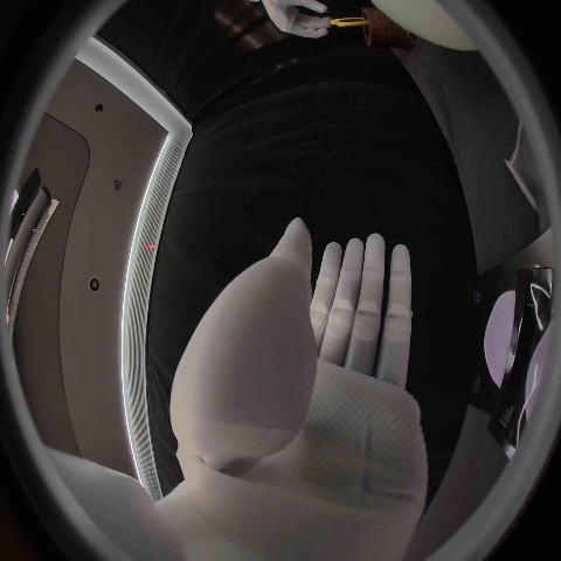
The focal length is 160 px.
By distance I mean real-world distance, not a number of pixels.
I'm wondering how far the point at column 393, row 167 is from the point at column 376, row 213. -> 0.176 m
Compare the depth of the point at column 205, row 261 and the point at column 323, row 194; which is closer to the camera? -> the point at column 323, row 194
Give the depth of the point at column 376, row 213 relative to the camera. -> 0.453 m
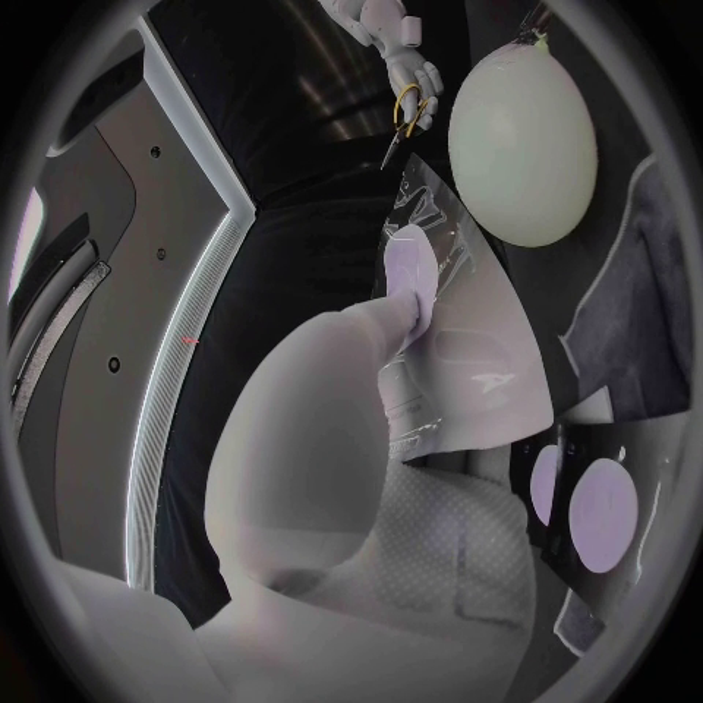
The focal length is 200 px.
I'm wondering how far the point at column 240, row 262 is from the point at column 281, row 324. -> 0.689 m
Give the depth of the point at column 214, row 191 relative to the camera. -> 1.024 m
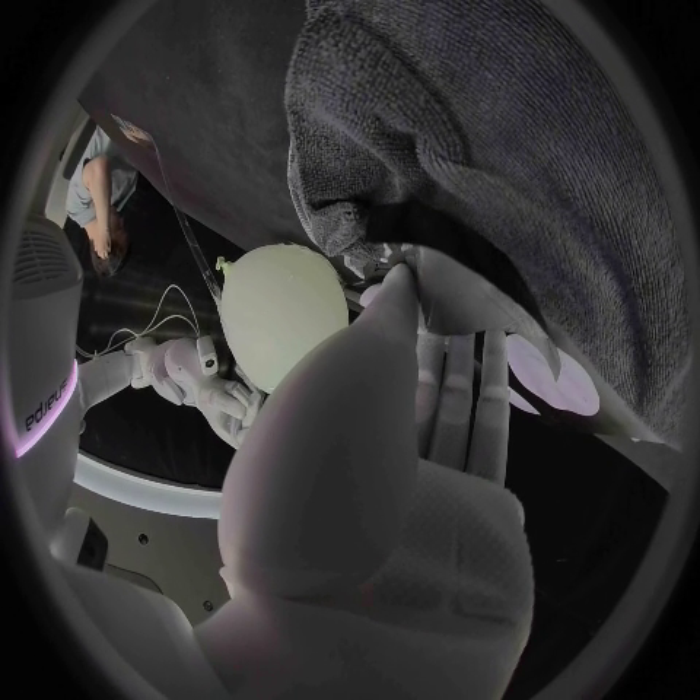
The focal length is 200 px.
I'm wondering how far the point at column 306, row 271 is from the point at column 276, row 150. -> 0.121 m
Give the depth of the point at column 306, row 271 relative to the camera. -> 0.209 m
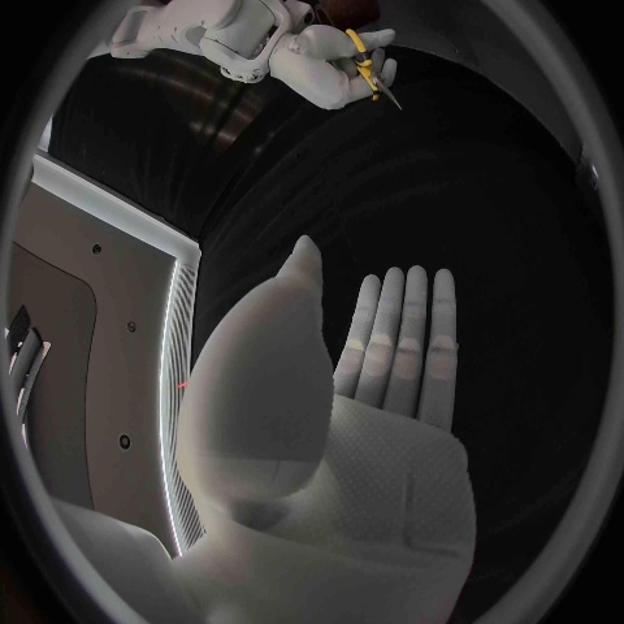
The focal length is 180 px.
I'm wondering how far the point at column 159, row 277 is from the point at column 189, row 189. -> 0.573 m
Give the depth of the point at column 159, row 277 relative to the camera. -> 1.016 m
